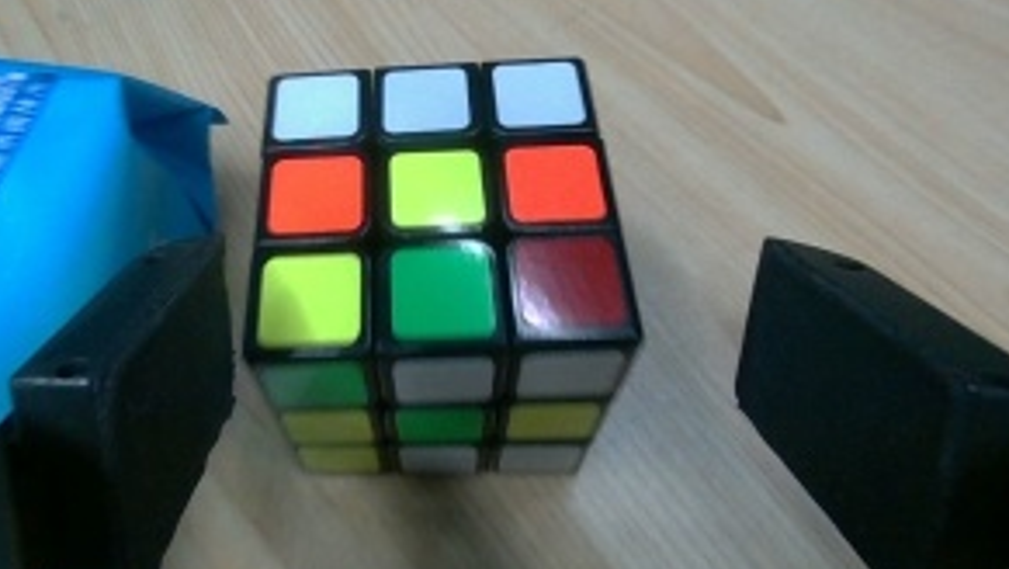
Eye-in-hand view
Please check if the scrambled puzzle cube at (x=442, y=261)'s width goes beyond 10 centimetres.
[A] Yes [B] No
B
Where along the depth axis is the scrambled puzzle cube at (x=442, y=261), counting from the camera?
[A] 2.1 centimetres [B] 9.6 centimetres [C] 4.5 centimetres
B
